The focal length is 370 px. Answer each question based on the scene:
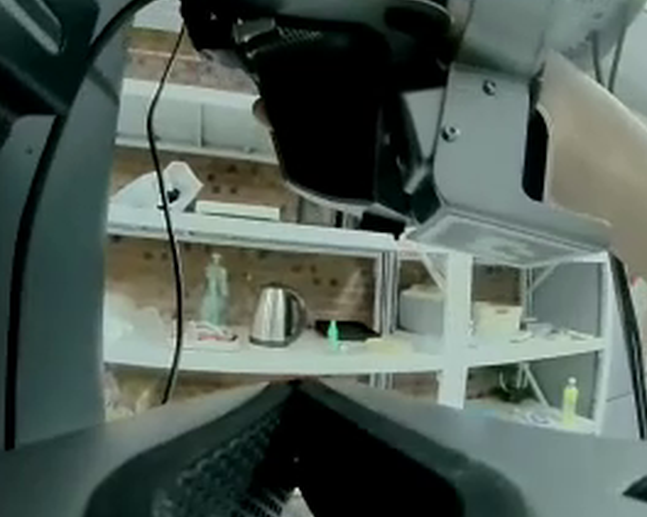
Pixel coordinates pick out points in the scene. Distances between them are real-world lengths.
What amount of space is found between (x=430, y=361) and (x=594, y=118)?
1326 millimetres

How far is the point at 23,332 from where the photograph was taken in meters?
0.166

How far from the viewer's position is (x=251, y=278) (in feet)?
6.083

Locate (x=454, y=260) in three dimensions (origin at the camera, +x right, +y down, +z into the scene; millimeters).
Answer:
(497, 15, 1396)

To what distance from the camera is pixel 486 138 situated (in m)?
0.117

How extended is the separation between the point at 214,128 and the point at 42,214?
141.4 centimetres

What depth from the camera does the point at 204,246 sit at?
1.763m

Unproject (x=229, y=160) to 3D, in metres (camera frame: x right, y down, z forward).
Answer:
(-0.480, -0.499, 1.814)

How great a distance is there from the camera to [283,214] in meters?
1.900

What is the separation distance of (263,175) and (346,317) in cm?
87.3

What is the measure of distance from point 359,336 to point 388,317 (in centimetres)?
46.4

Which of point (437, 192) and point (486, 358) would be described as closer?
point (437, 192)

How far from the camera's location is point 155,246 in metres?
1.694

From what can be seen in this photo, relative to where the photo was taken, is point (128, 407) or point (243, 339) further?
point (243, 339)

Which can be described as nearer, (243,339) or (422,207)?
(422,207)

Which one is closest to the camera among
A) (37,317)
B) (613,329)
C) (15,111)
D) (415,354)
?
(15,111)

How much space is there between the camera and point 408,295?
193.4 centimetres

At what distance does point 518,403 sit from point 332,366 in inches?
59.77

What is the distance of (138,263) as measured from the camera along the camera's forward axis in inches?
65.81

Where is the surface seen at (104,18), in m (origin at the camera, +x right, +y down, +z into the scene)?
(-0.166, -0.181, 0.219)

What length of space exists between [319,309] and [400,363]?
715 mm

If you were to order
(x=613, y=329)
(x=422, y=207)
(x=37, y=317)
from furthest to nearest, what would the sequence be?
(x=613, y=329), (x=37, y=317), (x=422, y=207)

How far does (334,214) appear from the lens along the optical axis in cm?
134.1
